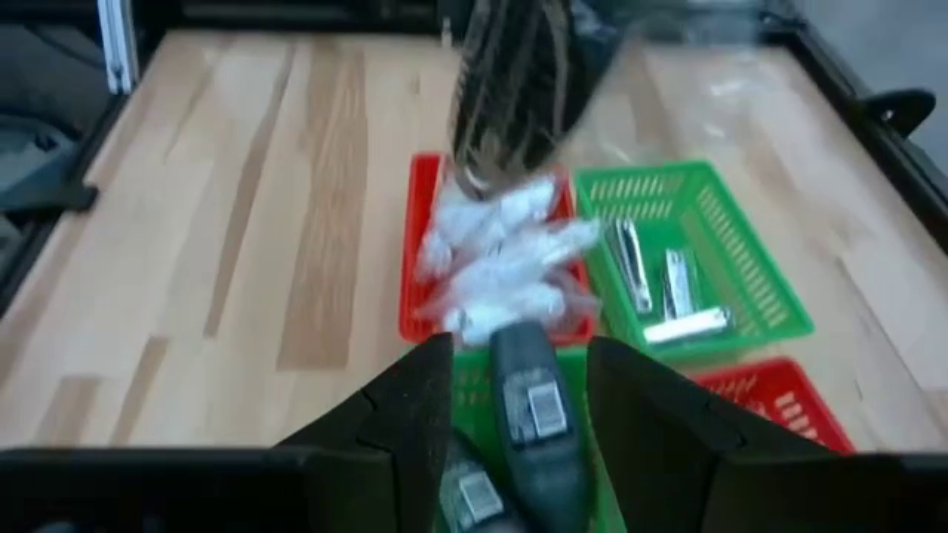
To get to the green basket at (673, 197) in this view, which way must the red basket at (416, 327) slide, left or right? right
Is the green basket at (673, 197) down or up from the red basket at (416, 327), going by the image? up
